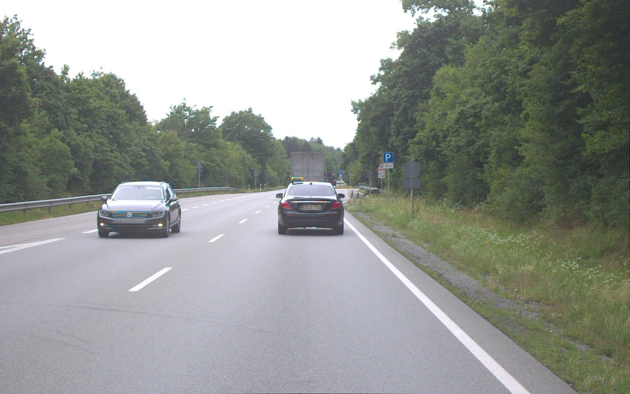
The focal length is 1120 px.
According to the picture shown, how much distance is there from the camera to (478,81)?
190 ft

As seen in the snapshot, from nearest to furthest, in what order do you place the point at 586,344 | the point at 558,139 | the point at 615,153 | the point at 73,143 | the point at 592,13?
1. the point at 586,344
2. the point at 592,13
3. the point at 615,153
4. the point at 558,139
5. the point at 73,143

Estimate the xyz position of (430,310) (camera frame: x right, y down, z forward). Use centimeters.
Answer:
(138, 137, 1321)

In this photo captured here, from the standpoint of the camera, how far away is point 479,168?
57.1 m

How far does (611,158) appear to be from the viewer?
2954cm

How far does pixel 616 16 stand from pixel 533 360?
12.8 m

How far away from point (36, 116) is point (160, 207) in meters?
28.0

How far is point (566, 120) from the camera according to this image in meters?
30.3

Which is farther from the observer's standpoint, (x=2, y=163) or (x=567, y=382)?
(x=2, y=163)

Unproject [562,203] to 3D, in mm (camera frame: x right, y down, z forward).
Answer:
(7381, 317, 33290)

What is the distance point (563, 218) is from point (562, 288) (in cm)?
1691

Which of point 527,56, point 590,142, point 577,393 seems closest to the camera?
point 577,393

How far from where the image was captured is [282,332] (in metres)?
11.1

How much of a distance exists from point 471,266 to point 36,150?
46044mm

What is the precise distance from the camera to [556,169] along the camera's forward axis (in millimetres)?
31781

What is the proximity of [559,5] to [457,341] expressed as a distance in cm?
1441

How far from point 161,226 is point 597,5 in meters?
14.0

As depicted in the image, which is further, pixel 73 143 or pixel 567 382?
pixel 73 143

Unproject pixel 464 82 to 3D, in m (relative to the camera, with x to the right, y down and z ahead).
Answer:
(8.04, -5.81, 59.56)

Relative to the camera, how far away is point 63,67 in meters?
72.9

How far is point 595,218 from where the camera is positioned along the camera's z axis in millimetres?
29682

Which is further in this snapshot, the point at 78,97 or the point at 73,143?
the point at 78,97

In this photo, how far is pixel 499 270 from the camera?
19.0 meters
